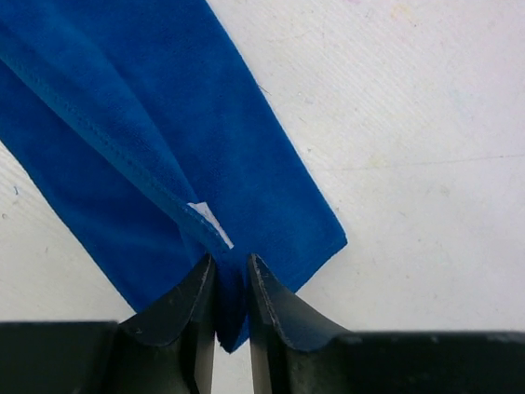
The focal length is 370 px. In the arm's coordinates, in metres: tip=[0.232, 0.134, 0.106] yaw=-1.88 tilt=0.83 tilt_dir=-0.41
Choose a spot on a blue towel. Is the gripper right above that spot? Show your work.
Blue towel: at (120, 94)
Spot straight below the gripper: (218, 239)
Offset right in the picture ≈ -0.057 m
Offset up in the picture ≈ 0.086 m
Picture right, in the arm's axes = (cos(yaw), sin(yaw)) = (cos(-1.88), sin(-1.88)) = (-0.304, -0.953)
Picture up, in the arm's axes = (-sin(yaw), cos(yaw)) = (0.953, -0.304)
Move = offset right × picture right + offset up × picture up = -0.057 × (-0.304, -0.953) + 0.086 × (0.953, -0.304) = (0.099, 0.028) m
Goal = tip + move = (0.232, 0.134) + (0.099, 0.028) = (0.331, 0.162) m
Distance to move = √(0.099² + 0.028²) = 0.103 m
Lined up (within 0.02 m)? 0.103 ≥ 0.02, so no
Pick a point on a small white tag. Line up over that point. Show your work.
Small white tag: at (201, 207)
Spot straight below the gripper: (218, 239)
Offset right in the picture ≈ -0.010 m
Offset up in the picture ≈ 0.020 m
Picture right, in the arm's axes = (cos(yaw), sin(yaw)) = (cos(-1.88), sin(-1.88)) = (-0.304, -0.953)
Picture up, in the arm's axes = (-sin(yaw), cos(yaw)) = (0.953, -0.304)
Move = offset right × picture right + offset up × picture up = -0.010 × (-0.304, -0.953) + 0.020 × (0.953, -0.304) = (0.022, 0.003) m
Goal = tip + move = (0.232, 0.134) + (0.022, 0.003) = (0.254, 0.137) m
Distance to move = √(0.022² + 0.003²) = 0.022 m
Lined up already (within 0.02 m)? 0.022 ≥ 0.02, so no
